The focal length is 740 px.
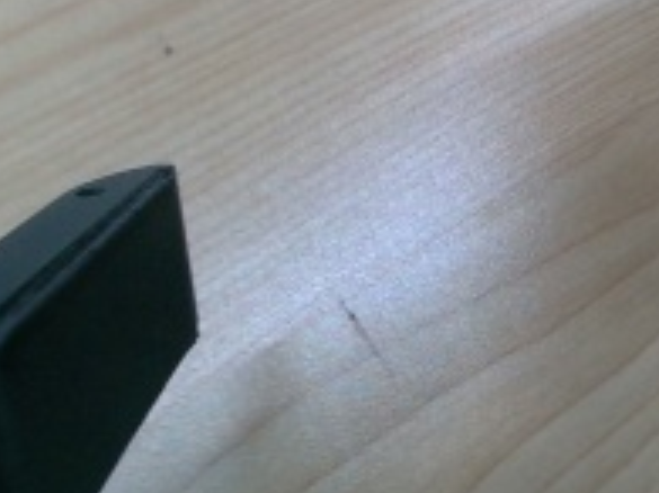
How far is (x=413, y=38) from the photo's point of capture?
163mm

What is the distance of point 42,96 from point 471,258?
9.4 cm

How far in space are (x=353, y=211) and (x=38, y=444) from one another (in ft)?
0.286

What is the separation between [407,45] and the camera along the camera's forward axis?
163 mm

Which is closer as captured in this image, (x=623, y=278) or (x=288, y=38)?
(x=623, y=278)

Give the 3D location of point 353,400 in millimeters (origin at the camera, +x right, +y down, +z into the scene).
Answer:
(5, 29, 141)

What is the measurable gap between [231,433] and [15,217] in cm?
6.0

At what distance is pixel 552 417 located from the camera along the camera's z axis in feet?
0.449

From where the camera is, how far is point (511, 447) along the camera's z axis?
136 millimetres

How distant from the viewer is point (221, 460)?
140 mm

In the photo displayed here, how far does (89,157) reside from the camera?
0.523 feet

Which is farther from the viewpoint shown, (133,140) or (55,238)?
(133,140)

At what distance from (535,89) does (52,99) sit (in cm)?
10.2

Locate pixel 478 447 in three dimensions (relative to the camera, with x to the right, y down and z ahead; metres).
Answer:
(0.028, 0.038, 0.137)

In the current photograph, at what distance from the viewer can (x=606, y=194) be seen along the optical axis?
0.490 ft

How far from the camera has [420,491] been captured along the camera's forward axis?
0.444 feet

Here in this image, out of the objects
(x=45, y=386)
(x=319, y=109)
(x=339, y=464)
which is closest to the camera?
(x=45, y=386)

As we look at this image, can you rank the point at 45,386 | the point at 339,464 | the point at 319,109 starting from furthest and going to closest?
the point at 319,109, the point at 339,464, the point at 45,386

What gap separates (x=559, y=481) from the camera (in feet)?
0.438

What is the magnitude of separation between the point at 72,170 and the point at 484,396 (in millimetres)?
93

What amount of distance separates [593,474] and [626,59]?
92mm

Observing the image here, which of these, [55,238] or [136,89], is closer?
[55,238]

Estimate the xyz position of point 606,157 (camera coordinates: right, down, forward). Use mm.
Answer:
(60, -20, 152)
